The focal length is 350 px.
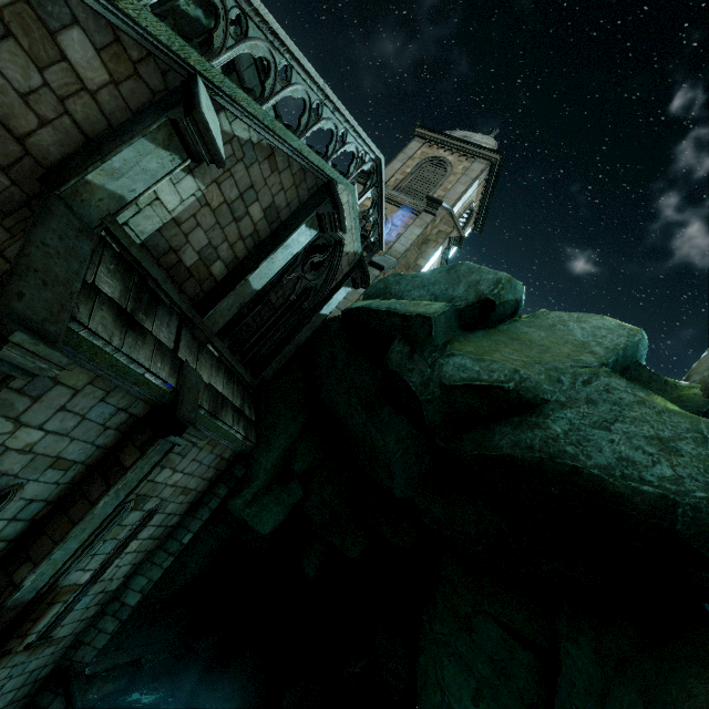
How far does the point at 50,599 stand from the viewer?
21.8 ft

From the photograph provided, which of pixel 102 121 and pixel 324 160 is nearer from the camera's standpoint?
pixel 102 121

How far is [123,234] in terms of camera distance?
16.0 feet

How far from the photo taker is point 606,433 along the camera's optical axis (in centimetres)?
516

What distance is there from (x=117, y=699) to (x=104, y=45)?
66.4ft

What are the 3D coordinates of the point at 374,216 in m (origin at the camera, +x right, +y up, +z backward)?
(0.64, 4.32, -11.10)

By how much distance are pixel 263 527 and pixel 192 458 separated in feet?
10.9

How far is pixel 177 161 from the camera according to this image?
500 cm

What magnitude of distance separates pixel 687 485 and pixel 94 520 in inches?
330

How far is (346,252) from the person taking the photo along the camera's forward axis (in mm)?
10609

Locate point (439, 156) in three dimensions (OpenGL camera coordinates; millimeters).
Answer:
(4905, 11444, -20516)

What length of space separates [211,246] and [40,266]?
3.26 metres

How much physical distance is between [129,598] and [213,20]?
501 inches

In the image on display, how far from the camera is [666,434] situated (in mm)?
4801

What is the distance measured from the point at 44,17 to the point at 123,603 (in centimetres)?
1079

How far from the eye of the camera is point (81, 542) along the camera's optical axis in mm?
5699

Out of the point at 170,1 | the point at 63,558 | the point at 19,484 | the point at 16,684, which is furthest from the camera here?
the point at 16,684

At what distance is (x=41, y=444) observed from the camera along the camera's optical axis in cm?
488

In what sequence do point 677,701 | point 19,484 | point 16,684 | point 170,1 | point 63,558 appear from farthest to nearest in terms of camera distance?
point 16,684
point 170,1
point 63,558
point 19,484
point 677,701

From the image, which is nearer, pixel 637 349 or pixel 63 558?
pixel 63 558

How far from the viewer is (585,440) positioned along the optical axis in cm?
526

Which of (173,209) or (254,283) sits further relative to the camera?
(254,283)

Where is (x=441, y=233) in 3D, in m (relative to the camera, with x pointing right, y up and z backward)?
(4.39, 6.12, -17.89)
